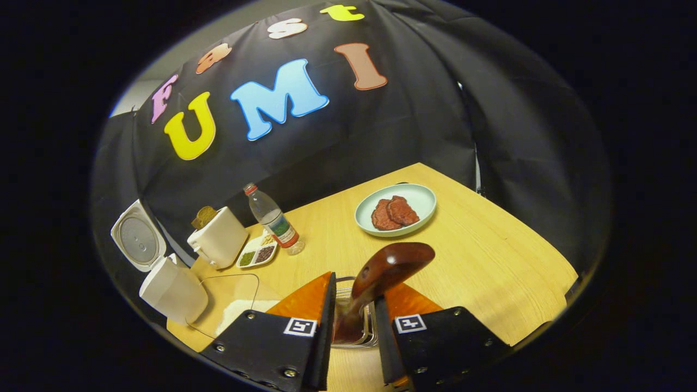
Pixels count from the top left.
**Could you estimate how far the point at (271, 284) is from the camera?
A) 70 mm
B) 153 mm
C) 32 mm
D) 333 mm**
D)

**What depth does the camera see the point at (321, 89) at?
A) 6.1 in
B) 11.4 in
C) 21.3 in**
C)

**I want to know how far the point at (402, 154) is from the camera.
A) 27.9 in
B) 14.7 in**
A)

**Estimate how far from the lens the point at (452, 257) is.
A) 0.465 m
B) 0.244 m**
B)

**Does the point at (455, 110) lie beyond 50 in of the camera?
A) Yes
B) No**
B)

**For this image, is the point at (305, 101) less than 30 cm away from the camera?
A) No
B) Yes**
A)

